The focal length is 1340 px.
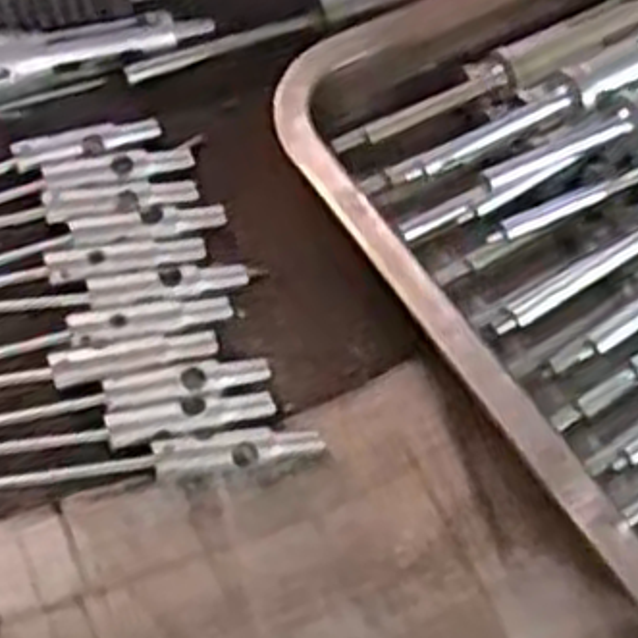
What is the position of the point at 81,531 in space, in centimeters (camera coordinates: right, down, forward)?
(-6.8, 6.1, 39.5)

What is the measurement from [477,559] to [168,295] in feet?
0.430

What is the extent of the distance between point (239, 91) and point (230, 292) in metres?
0.094

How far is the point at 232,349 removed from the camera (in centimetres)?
42.8

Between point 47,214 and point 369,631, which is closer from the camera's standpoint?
point 369,631

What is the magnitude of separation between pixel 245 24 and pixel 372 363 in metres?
0.149

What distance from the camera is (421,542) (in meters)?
0.393

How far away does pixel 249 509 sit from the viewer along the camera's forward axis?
0.403 meters

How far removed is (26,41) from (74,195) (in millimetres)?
64

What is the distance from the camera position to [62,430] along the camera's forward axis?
0.409 meters

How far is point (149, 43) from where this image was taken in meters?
0.491

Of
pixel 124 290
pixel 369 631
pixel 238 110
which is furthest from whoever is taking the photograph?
pixel 238 110

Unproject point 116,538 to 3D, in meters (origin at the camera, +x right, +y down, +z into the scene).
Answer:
(-0.058, 0.063, 0.393)

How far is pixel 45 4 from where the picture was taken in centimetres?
47.8

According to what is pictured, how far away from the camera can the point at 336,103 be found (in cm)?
49.4

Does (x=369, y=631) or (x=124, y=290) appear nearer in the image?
(x=369, y=631)

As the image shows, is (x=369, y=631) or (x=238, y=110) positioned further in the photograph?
(x=238, y=110)

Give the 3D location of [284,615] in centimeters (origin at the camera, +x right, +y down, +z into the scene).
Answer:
(-1.0, 8.4, 38.3)

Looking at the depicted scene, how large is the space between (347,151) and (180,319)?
93 mm

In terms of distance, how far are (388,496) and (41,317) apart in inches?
4.86

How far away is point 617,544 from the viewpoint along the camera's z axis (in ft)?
1.196

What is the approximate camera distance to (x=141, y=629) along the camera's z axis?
37.9 centimetres

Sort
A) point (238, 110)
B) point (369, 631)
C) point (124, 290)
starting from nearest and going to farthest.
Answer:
point (369, 631) < point (124, 290) < point (238, 110)
